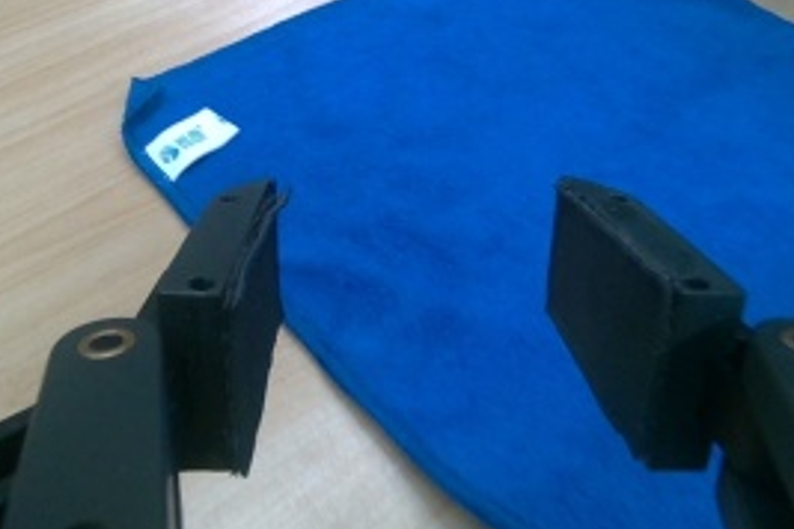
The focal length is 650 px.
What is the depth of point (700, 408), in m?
0.070
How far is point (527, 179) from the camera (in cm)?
25.2
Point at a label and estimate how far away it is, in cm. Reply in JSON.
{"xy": [191, 144], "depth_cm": 25.4}
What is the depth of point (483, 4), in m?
0.327
